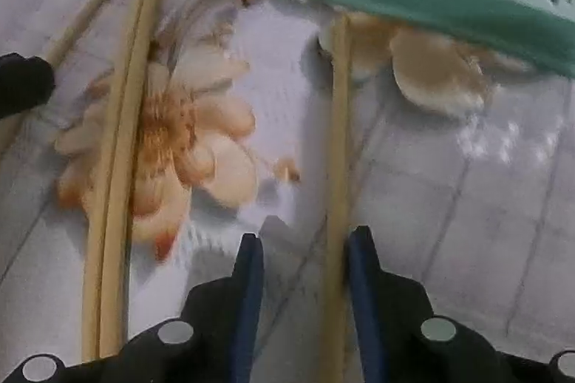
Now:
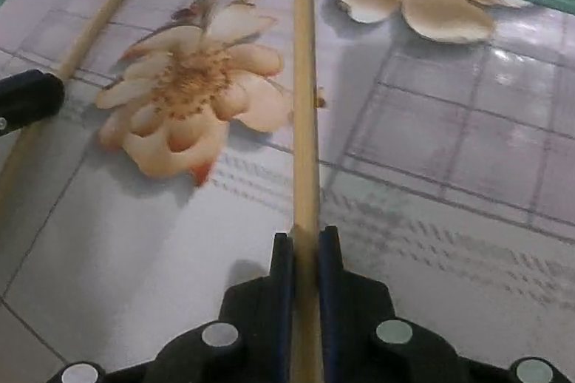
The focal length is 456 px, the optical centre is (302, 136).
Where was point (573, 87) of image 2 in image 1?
[570, 172]
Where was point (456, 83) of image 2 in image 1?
[445, 162]
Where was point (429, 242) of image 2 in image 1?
hidden
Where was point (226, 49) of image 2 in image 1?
[193, 97]
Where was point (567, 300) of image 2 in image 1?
out of view
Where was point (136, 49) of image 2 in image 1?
[98, 85]
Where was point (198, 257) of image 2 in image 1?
hidden
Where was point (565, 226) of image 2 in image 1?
[542, 332]
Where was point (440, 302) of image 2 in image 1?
out of view
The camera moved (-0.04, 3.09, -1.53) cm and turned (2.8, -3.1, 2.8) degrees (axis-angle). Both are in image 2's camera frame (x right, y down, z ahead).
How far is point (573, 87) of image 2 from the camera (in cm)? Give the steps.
In image 1: (570, 172)
Lens distortion: too large to triangulate
Depth by eye ≈ 14.0 cm
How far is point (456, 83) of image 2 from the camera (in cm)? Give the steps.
In image 1: (445, 162)
Lens distortion: too large to triangulate
Depth by eye ≈ 15.1 cm
